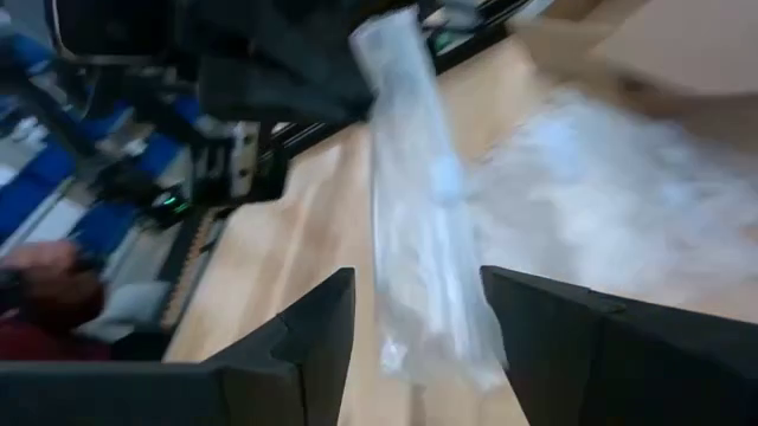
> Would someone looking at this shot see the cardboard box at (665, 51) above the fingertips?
Yes.
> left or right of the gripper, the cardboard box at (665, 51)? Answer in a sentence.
Relative to the gripper, the cardboard box at (665, 51) is on the right.
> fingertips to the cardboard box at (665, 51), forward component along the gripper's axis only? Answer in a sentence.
The along-axis distance from the fingertips to the cardboard box at (665, 51) works out to 12.8 cm.
